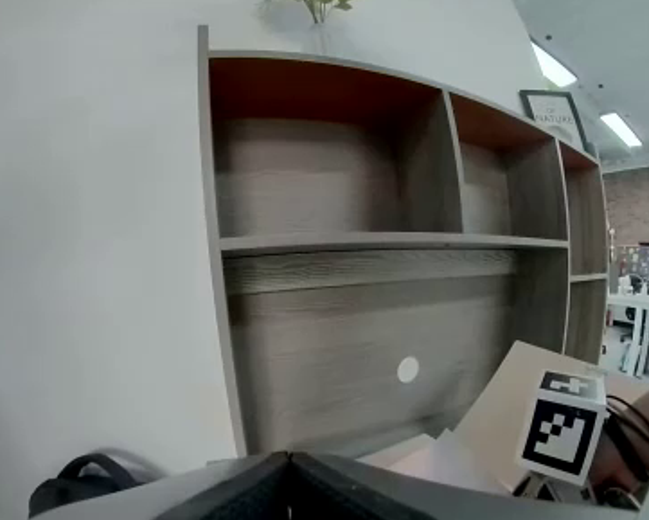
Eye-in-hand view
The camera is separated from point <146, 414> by 31.1 cm.
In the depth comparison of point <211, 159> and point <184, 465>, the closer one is point <211, 159>.
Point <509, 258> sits 55.5 cm from the camera.
